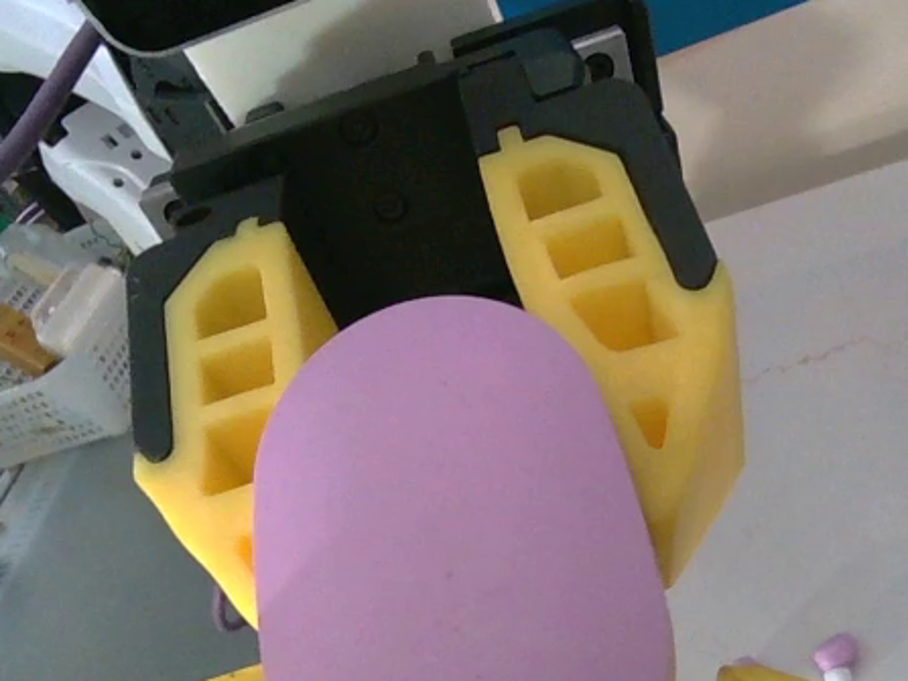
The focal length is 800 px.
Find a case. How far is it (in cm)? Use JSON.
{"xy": [462, 578], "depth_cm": 7.4}
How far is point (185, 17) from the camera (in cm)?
10.7
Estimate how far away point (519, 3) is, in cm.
61.4
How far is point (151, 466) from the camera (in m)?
0.103
